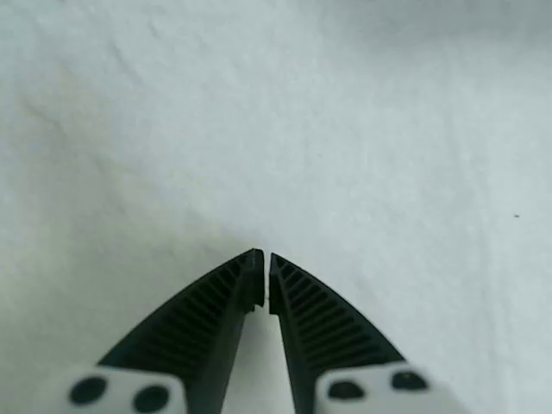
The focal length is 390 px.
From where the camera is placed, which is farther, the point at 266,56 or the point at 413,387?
the point at 266,56

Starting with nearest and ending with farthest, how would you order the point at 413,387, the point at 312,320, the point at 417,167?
the point at 413,387
the point at 312,320
the point at 417,167

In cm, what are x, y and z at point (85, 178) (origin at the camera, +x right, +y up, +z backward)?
(-6.8, 0.8, -14.4)

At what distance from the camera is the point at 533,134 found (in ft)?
0.435

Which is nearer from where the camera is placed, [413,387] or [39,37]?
[413,387]

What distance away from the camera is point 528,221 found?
0.426ft

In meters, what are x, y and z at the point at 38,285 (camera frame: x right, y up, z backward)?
(-0.084, -0.030, -0.142)

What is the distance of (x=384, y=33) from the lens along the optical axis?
5.53 inches

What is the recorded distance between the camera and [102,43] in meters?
0.149

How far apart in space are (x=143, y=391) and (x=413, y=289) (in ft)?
0.302

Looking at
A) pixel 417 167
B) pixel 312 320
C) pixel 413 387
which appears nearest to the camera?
pixel 413 387

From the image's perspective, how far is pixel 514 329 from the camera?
126 millimetres

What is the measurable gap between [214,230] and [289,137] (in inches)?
1.67

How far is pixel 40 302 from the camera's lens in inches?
5.55

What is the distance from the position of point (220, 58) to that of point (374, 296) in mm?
101

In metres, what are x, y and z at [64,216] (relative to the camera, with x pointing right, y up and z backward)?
(-0.075, -0.005, -0.143)

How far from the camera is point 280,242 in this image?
136mm

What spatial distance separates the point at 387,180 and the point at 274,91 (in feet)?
0.168

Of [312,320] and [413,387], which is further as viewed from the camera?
[312,320]

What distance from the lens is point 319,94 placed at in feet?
0.460

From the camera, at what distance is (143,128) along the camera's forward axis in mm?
144

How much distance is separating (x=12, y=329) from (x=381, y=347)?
0.130m

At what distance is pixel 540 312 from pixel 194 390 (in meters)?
0.114
